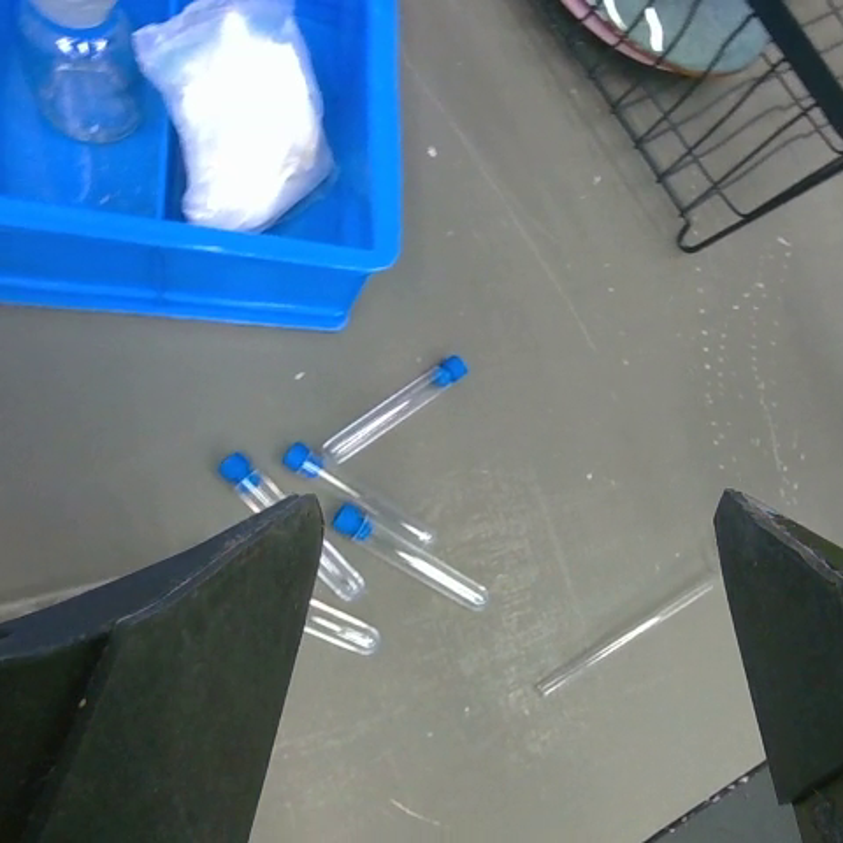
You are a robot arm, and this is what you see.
Question: how far are the fingertips from the blue plastic bin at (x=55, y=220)?
[a] 19.8 centimeters
[b] 32.0 centimeters
Answer: a

Question: Give me the depth of the white packet.
[a] 18.8 centimeters
[b] 41.8 centimeters
[c] 62.3 centimeters
[d] 28.1 centimeters
Answer: d

Question: Could you estimate how far the blue cap at (x=352, y=522) is from the fingertips of the gripper?
[a] 13.5 centimeters
[b] 19.5 centimeters
Answer: b

Question: In which direction and by how much should the end effector translate sideways to align with the white packet?
[a] 12.0 centimeters to the left
[b] 12.0 centimeters to the right
Answer: a

